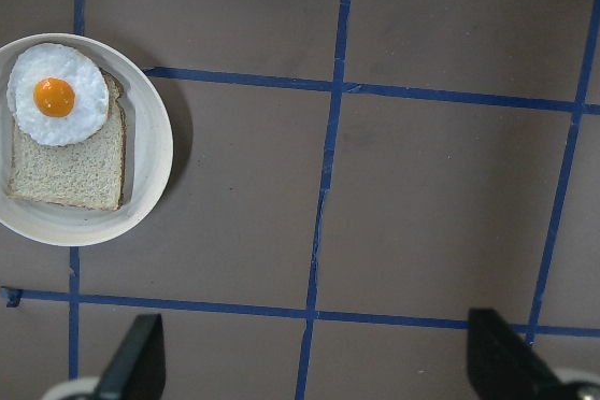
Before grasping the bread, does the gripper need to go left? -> yep
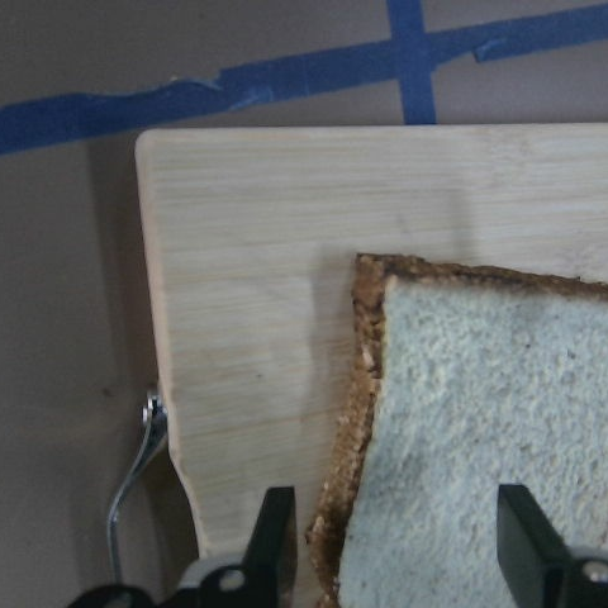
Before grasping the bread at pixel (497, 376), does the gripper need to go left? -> nope
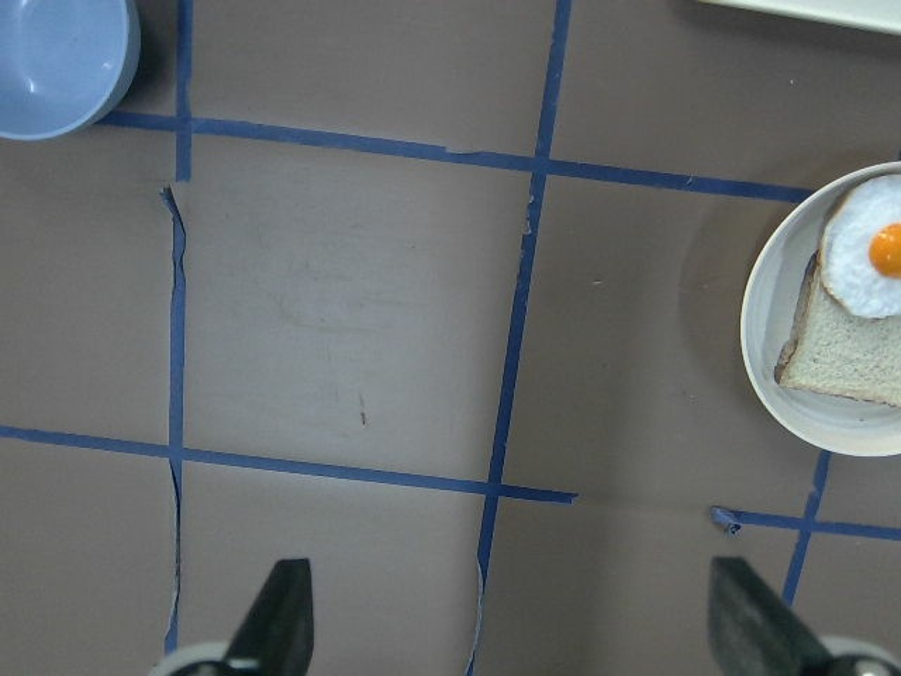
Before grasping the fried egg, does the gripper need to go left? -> nope
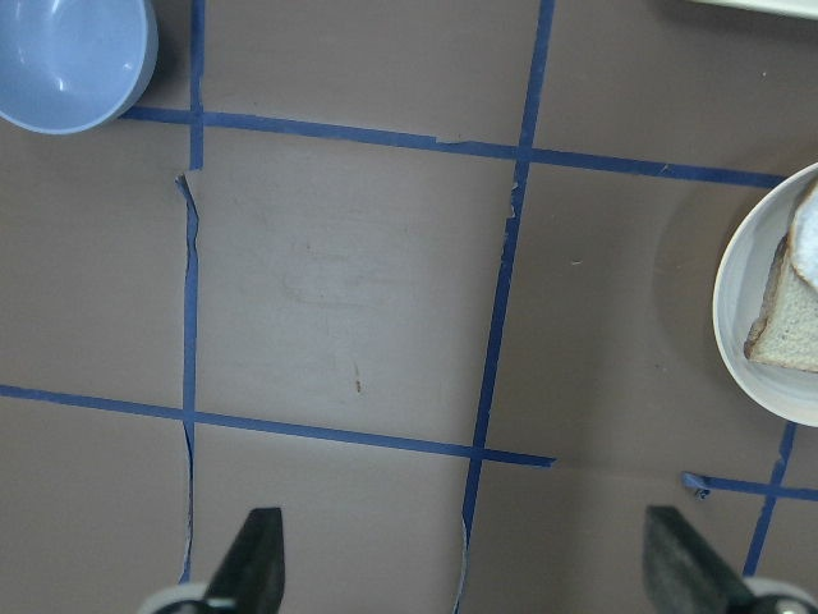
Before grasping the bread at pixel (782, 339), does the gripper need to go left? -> nope
